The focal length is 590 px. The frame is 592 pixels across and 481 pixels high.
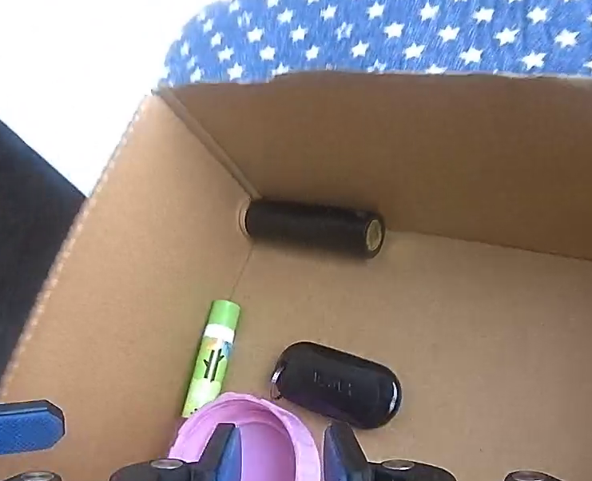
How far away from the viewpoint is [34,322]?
239mm

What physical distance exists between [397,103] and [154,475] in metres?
0.185

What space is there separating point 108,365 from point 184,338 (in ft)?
0.172

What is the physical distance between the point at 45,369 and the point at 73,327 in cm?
2.3

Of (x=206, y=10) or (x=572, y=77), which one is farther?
(x=206, y=10)

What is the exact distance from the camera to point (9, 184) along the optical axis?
4.810ft

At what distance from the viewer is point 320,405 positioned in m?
0.270

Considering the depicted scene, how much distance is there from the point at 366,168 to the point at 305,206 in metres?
0.053

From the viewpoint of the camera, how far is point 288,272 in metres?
0.326

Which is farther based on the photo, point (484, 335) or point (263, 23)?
point (263, 23)

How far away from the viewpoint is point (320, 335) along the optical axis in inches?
11.81

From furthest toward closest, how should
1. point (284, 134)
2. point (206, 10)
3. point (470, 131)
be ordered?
point (206, 10) → point (284, 134) → point (470, 131)

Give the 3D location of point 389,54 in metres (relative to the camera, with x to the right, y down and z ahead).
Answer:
(0.060, -0.121, 0.371)

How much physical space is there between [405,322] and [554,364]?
7.6 centimetres

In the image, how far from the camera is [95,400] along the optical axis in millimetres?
269

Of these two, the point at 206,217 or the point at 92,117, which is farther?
the point at 92,117

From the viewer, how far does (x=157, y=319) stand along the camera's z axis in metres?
0.301

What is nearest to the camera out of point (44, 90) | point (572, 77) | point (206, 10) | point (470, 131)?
point (572, 77)

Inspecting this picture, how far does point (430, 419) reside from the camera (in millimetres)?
255

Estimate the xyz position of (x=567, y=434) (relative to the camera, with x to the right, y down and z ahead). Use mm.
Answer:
(116, 80, 224)

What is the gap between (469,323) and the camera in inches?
10.54

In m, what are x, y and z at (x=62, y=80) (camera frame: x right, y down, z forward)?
(-0.168, -0.119, 0.400)

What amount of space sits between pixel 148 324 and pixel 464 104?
18.6 cm
